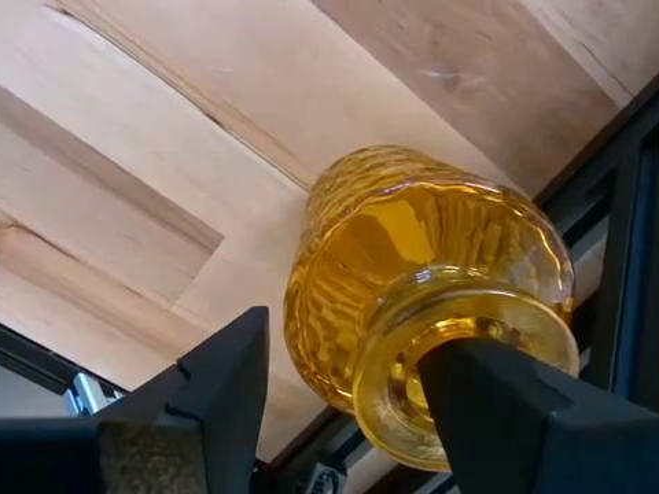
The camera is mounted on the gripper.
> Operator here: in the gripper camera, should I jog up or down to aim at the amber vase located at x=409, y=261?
up
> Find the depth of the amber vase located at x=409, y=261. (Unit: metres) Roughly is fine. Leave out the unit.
0.10
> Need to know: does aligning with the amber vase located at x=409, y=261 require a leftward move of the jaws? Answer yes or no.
no
